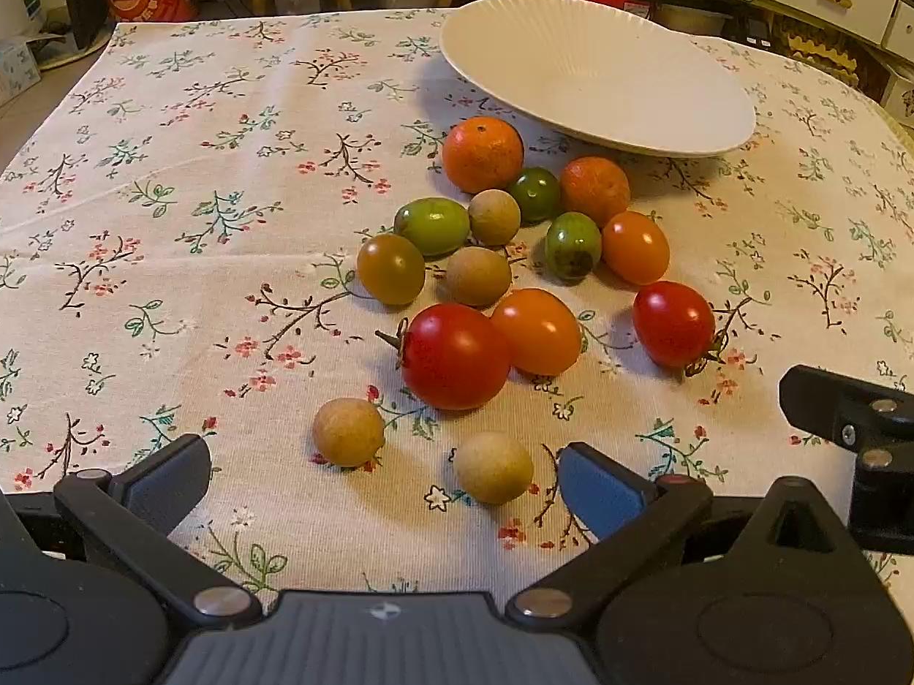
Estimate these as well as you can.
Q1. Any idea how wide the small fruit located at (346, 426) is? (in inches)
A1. 1.0 in

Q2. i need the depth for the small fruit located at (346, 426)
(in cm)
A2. 18.5 cm

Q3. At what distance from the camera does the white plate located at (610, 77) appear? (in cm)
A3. 34.5 cm

